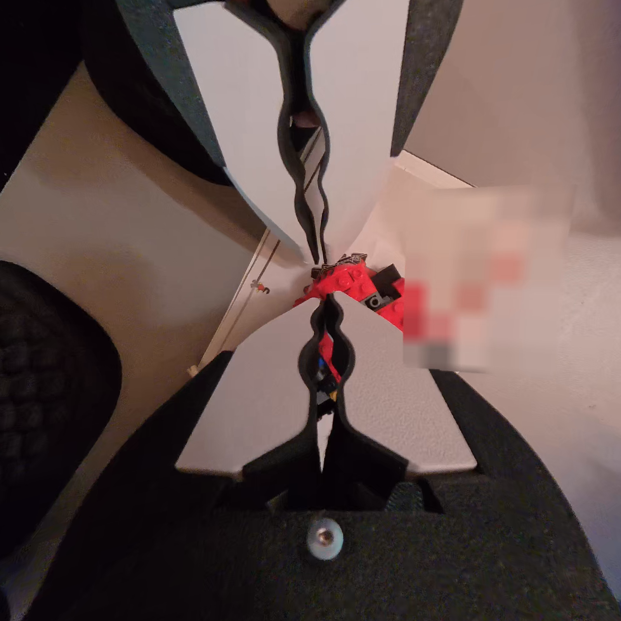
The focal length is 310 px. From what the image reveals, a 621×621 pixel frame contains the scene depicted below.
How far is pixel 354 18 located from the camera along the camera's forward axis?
8.5cm

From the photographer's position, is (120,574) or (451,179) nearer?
(120,574)

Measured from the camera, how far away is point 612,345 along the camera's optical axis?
0.156 meters

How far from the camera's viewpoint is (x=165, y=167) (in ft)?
0.602

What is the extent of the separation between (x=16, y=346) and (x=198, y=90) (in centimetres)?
16.9

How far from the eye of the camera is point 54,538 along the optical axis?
20.2 centimetres

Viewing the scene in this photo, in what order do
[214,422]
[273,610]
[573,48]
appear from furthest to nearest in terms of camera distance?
[573,48] > [214,422] > [273,610]

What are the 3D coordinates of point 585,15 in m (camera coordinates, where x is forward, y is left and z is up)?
(0.152, -0.136, 0.145)

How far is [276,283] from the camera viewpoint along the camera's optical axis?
0.177 meters

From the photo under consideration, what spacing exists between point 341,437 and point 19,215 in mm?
229

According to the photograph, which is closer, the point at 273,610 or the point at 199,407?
the point at 273,610

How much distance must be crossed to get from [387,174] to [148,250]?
141mm

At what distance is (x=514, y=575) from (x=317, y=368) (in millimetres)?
72

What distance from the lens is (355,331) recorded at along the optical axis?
0.102m

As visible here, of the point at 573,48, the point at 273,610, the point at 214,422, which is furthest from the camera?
the point at 573,48

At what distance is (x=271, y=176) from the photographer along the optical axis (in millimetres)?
117

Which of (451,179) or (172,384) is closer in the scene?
(451,179)

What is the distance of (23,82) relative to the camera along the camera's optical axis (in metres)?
0.173

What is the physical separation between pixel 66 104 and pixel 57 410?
169 mm

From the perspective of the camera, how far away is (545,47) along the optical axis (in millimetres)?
155

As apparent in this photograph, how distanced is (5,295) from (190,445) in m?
0.179

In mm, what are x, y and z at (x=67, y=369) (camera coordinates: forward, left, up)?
(176, 130, -33)

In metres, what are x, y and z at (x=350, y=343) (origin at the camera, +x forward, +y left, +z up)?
(0.097, -0.013, -0.011)
